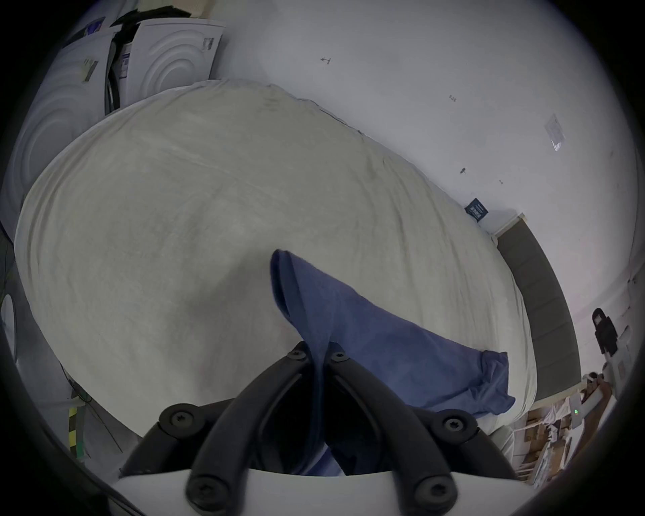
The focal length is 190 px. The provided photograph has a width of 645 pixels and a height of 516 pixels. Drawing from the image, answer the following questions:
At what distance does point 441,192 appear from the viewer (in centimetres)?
85.5

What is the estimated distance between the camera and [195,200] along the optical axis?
0.714ft

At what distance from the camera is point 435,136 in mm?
795

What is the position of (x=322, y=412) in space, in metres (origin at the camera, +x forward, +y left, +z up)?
(0.078, 0.000, -0.079)

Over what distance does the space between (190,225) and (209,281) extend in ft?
0.262

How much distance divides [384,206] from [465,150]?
0.924m

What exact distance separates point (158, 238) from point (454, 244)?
714 mm

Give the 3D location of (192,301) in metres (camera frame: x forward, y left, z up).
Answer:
(0.162, 0.132, -0.043)

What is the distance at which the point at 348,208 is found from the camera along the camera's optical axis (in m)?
0.352

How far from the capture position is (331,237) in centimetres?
29.2

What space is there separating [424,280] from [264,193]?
33.3 cm

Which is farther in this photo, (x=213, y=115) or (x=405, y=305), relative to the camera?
(x=213, y=115)

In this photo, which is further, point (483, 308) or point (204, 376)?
point (483, 308)

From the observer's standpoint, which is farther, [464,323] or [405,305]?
[464,323]

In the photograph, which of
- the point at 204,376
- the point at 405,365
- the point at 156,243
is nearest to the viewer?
the point at 204,376

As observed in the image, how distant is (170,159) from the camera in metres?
0.227

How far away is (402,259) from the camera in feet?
1.136

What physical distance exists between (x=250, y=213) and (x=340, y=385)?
0.239 m

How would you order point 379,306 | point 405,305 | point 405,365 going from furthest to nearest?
1. point 405,305
2. point 379,306
3. point 405,365

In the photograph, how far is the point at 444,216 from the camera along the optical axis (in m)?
0.625

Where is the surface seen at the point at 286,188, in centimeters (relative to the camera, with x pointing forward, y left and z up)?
(30.5, 6.2, 11.8)

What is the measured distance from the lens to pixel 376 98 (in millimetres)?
735

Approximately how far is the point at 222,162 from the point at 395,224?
14.44 inches
